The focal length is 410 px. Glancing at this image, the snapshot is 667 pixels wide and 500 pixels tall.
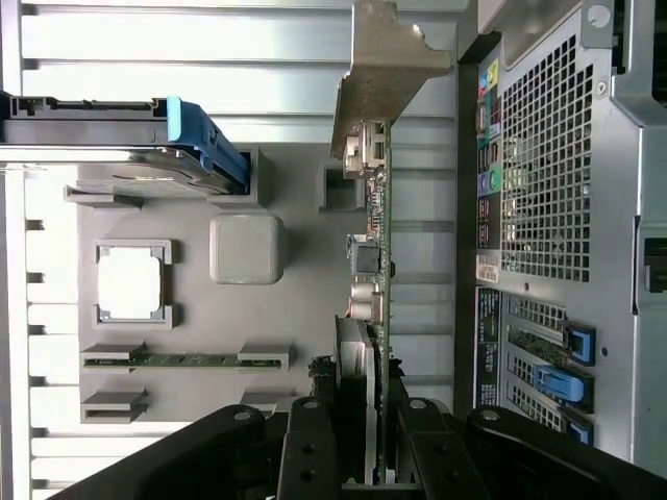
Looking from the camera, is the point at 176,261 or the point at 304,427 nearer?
the point at 304,427

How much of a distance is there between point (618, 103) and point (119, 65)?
1.055ft

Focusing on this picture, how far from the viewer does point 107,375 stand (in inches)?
12.00

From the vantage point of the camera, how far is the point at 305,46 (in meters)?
0.306

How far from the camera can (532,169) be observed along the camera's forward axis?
222 millimetres

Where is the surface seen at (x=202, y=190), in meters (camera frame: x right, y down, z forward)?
(-0.076, -0.038, 0.240)

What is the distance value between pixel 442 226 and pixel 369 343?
0.655ft

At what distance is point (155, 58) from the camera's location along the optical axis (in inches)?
12.06

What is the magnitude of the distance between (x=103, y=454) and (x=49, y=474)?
45 mm

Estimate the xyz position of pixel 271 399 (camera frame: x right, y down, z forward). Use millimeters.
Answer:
(-44, 105, 297)

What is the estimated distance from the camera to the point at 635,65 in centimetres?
15.9

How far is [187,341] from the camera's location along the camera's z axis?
30.7 centimetres

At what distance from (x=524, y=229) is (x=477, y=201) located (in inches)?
2.84

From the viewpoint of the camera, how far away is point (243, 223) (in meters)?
0.166

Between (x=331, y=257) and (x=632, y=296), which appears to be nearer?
(x=632, y=296)

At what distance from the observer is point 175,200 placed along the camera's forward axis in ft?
0.995

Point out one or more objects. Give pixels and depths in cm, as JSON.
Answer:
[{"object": "thin green circuit-board gpu", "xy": [373, 260], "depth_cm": 13.9}]

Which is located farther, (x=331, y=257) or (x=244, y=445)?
(x=331, y=257)
